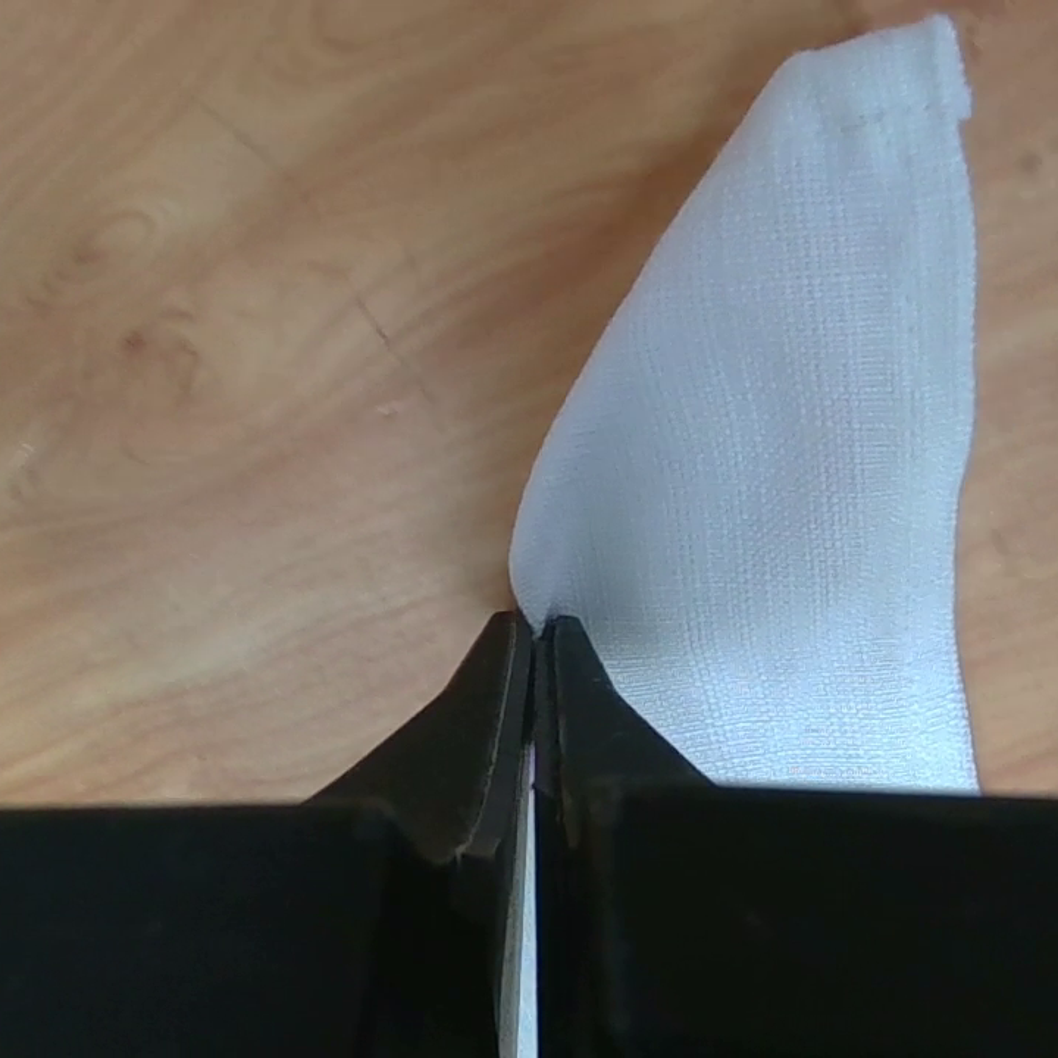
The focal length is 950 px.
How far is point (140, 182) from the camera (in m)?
0.13
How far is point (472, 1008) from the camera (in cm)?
6.3
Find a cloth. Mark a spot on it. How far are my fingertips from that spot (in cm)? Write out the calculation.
Where the fingertips would meet: at (526, 635), depth ≈ 14.9 cm
Cloth: at (741, 501), depth ≈ 13.7 cm
Ahead = object depth - fingertip depth = 13.7 - 14.9 = -1.2 cm
Right of the fingertips ≈ 3.1 cm
Down from the fingertips ≈ -2.1 cm
Straight-line distance = sqrt(ahead^2 + right^2 + down^2) = sqrt((-1.2)^2 + 3.1^2 + (-2.1)^2) = 3.9 cm
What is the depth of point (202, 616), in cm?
15.9
